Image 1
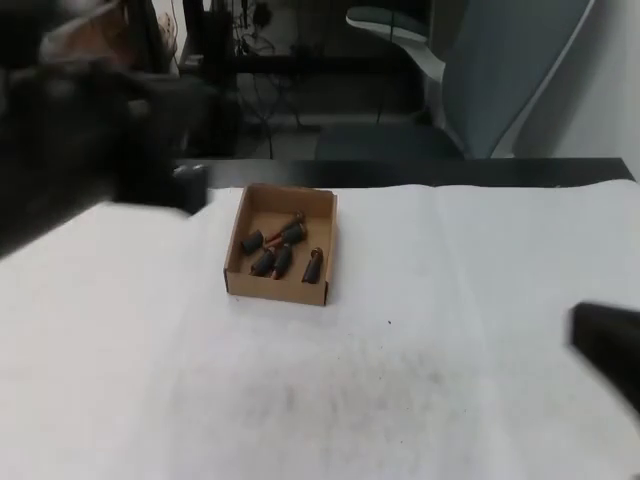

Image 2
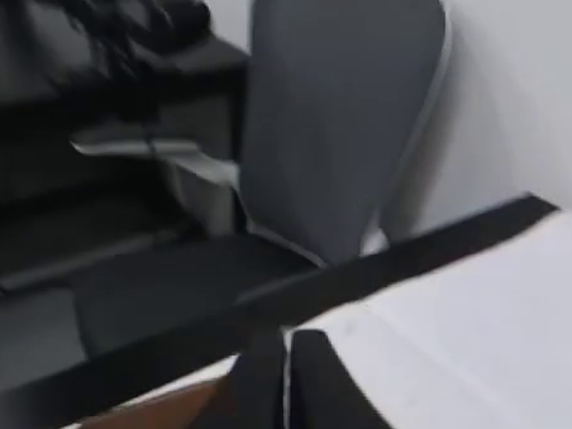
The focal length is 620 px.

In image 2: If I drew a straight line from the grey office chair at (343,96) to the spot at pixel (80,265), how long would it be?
About 119.7 centimeters.

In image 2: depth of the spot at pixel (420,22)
The camera is 92.1 centimeters from the spot at pixel (420,22).

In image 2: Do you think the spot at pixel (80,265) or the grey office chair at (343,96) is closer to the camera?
Closer: the grey office chair at (343,96)

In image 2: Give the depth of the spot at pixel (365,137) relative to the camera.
100.2 centimeters, roughly.

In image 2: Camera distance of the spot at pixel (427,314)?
Close to 67.6 centimeters.

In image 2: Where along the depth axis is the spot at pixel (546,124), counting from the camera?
87.3 centimeters, roughly.

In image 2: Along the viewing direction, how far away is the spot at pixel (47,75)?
Its depth is about 130.0 centimeters.

